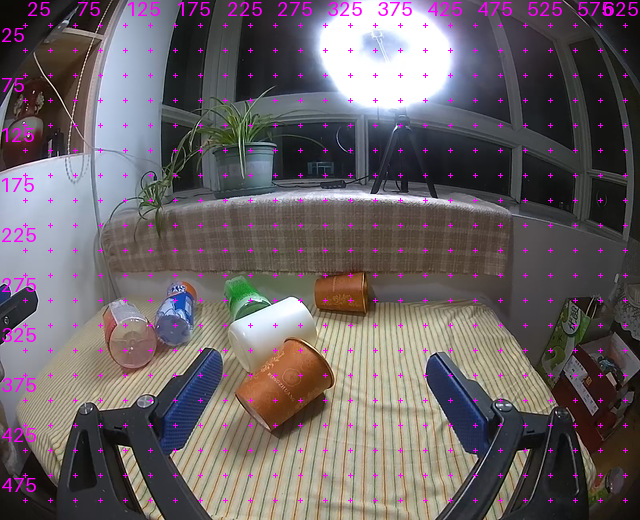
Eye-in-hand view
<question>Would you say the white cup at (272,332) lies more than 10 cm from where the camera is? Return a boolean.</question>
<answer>true</answer>
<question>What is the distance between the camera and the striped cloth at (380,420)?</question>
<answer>22.1 cm</answer>
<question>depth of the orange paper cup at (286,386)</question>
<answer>20.9 cm</answer>
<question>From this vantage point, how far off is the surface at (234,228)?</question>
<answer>41.5 cm</answer>
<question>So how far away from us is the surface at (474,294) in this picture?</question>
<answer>43.5 cm</answer>
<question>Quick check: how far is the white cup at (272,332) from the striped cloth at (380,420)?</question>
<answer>15.7 cm</answer>
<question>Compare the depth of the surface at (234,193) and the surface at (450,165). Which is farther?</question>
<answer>the surface at (450,165)</answer>
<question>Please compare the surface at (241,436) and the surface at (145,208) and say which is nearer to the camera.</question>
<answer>the surface at (241,436)</answer>
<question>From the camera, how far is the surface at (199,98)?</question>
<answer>85.9 cm</answer>
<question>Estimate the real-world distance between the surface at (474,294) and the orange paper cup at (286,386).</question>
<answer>41.9 cm</answer>
